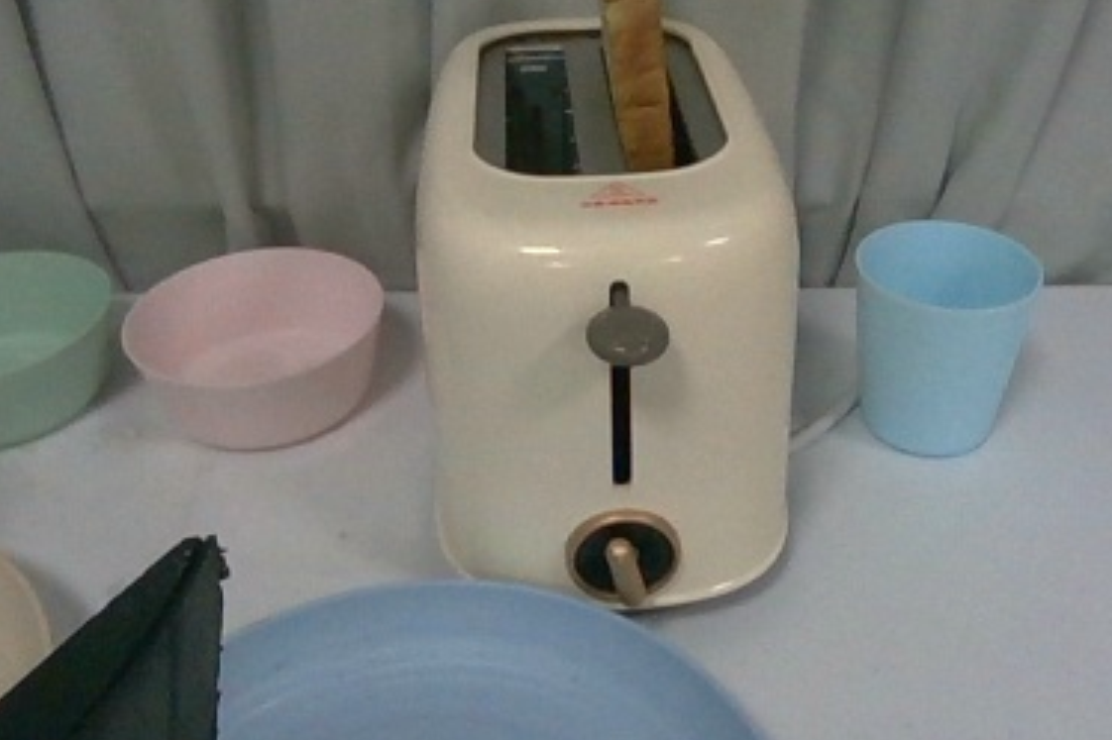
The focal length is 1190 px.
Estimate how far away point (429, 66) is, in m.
0.552
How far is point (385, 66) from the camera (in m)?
0.544
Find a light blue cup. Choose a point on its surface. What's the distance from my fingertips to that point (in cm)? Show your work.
Where the fingertips would meet: at (656, 544), depth ~ 10.0 cm
Light blue cup: at (914, 352), depth ~ 48.1 cm
Ahead = object depth - fingertip depth = 48.1 - 10.0 = 38.1 cm
Right of the fingertips ~ 13.5 cm
Down from the fingertips ~ 0.7 cm
Straight-line distance = sqrt(ahead**2 + right**2 + down**2) = sqrt(38.1**2 + 13.5**2 + 0.7**2) = 40.4 cm
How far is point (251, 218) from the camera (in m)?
0.596
